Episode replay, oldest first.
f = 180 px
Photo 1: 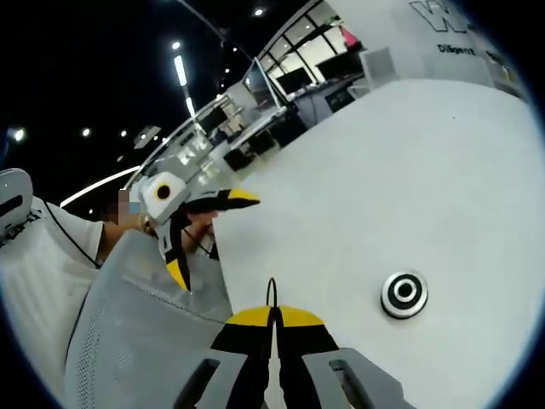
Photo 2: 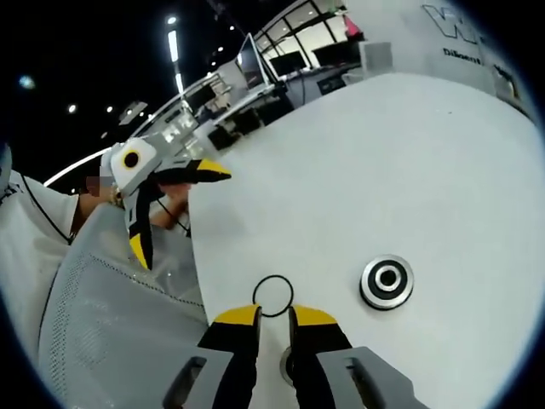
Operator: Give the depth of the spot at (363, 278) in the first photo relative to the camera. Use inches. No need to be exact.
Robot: Somewhere near 6 inches.
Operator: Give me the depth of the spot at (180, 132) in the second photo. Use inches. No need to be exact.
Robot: Roughly 163 inches.
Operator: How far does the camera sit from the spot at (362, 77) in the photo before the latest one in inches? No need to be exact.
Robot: About 59 inches from the camera.
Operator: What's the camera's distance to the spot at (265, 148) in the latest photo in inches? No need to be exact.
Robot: Around 16 inches.
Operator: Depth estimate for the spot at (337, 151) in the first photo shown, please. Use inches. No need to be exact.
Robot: About 15 inches from the camera.
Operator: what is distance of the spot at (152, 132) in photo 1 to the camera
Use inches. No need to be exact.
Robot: The spot at (152, 132) in photo 1 sits about 136 inches away.
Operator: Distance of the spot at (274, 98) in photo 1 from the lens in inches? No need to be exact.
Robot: Maybe 22 inches.
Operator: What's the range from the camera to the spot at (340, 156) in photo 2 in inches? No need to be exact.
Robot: 10 inches, roughly.
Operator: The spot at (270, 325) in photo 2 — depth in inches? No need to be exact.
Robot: 6 inches.
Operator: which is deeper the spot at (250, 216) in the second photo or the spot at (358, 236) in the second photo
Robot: Probably the spot at (250, 216) in the second photo.
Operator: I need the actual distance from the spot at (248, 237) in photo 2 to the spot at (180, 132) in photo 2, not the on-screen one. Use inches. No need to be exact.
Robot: Best guess: 207 inches.
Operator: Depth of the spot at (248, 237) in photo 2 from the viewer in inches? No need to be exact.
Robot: Estimated at 9 inches.
